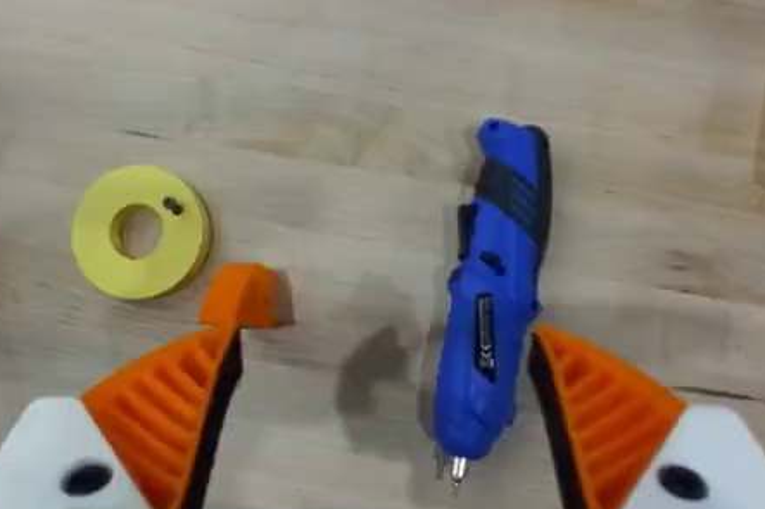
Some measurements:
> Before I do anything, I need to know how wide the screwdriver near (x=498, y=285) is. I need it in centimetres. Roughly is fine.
5 centimetres
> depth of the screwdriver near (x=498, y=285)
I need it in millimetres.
364 millimetres
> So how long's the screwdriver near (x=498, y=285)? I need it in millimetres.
200 millimetres
